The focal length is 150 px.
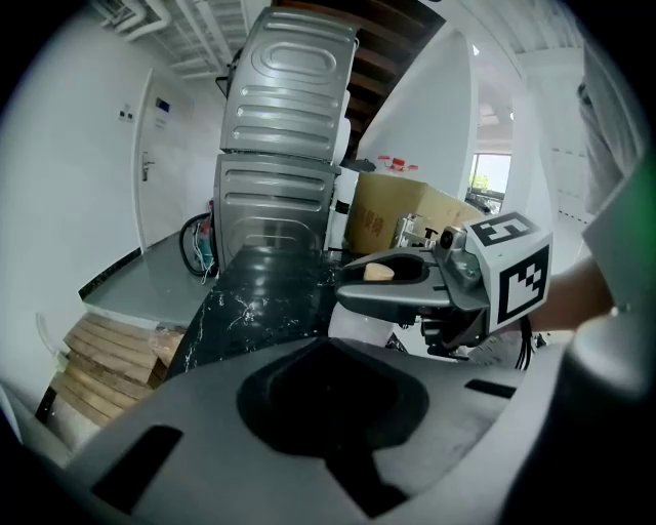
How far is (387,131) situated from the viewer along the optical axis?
1.38 m

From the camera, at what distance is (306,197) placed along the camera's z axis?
633mm

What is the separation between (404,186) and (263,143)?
57.0cm

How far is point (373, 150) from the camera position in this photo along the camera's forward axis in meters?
1.69

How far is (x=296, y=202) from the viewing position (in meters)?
0.63

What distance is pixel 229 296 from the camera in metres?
0.22

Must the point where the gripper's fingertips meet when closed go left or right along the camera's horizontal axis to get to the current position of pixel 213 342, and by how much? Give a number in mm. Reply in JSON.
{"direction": "left", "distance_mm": 139}

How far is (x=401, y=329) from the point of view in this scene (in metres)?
0.22

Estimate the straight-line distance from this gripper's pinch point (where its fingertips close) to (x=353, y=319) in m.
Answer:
0.05

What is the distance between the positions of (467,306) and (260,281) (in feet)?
0.96

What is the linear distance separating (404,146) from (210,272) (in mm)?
2074

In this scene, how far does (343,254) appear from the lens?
47.7cm

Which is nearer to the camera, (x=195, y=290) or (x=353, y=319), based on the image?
(x=353, y=319)

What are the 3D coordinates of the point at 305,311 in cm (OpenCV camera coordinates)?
(-3.3, 7.3, 22.7)

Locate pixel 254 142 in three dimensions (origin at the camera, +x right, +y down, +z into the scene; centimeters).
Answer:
(-28.2, -46.9, 47.8)

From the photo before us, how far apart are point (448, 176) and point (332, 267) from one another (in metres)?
1.08

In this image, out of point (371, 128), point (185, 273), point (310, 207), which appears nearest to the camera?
point (310, 207)

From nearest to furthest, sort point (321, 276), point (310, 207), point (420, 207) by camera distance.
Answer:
point (321, 276) → point (420, 207) → point (310, 207)

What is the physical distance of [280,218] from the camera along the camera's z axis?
646mm

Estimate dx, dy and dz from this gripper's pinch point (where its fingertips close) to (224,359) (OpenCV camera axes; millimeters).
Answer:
(-117, 49, 21)

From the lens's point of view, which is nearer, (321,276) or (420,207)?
(321,276)

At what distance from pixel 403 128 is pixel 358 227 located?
50.39 inches

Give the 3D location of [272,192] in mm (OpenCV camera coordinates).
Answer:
(-229, -292, 587)

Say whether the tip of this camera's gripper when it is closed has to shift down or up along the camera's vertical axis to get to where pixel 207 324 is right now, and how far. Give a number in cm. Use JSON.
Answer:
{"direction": "down", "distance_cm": 2.6}

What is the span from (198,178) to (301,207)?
7.806 ft

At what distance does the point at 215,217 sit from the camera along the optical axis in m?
0.57
